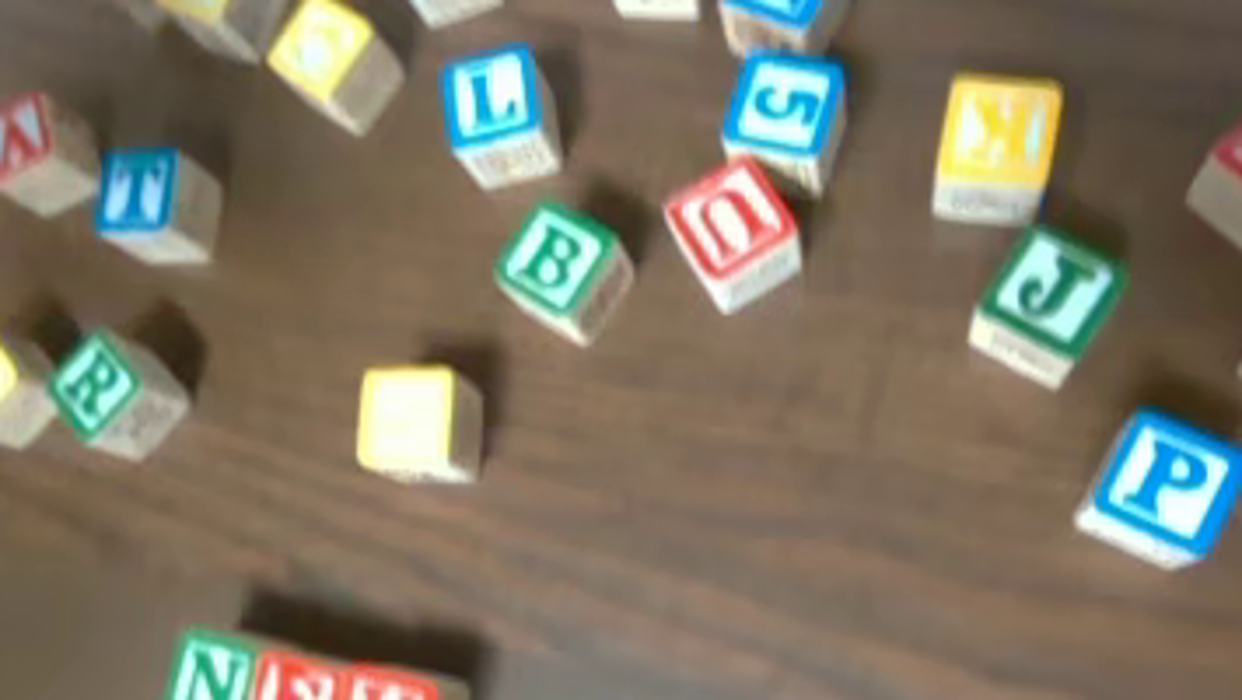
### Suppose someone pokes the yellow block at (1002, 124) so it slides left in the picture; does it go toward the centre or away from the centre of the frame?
toward the centre

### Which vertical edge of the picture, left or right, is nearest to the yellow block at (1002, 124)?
right

